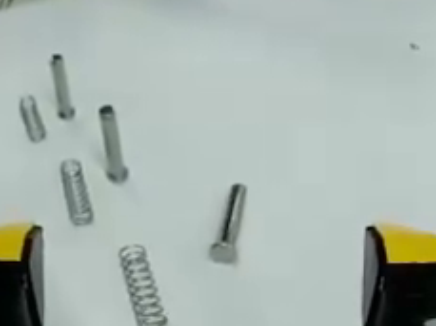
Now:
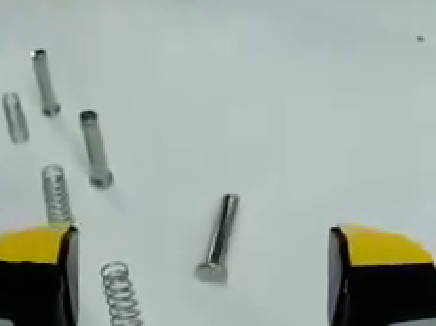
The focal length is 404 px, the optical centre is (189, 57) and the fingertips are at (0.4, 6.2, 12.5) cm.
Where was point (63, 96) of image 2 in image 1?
[77, 101]
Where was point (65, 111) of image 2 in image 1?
[81, 112]
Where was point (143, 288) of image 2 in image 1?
[160, 269]
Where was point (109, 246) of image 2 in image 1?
[127, 232]
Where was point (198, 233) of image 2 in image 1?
[210, 219]
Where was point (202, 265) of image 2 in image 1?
[215, 247]
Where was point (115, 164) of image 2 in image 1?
[129, 161]
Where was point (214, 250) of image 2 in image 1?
[224, 235]
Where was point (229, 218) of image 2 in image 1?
[238, 206]
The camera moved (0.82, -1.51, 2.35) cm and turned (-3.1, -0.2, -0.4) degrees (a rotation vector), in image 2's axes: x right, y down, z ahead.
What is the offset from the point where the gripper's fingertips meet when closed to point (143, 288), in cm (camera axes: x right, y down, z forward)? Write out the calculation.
Match in image 1: (160, 269)
Lens distortion: too large to triangulate
Depth: about 19.5 cm
Right of the camera: about -2.5 cm
Down from the camera: about 12.7 cm
From the fingertips = (right, down, depth) - fingertips = (-2.5, 12.7, 19.5) - (0.4, 6.2, 12.5) = (-2.9, 6.5, 7.0) cm
Is that point where the fingertips would close? no
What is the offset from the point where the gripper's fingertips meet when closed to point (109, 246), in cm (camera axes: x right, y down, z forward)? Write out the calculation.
Match in image 1: (127, 232)
Lens distortion: too large to triangulate
Depth: about 21.9 cm
Right of the camera: about -4.8 cm
Down from the camera: about 11.3 cm
From the fingertips = (right, down, depth) - fingertips = (-4.8, 11.3, 21.9) - (0.4, 6.2, 12.5) = (-5.2, 5.1, 9.4) cm
Is that point where the fingertips would close? no
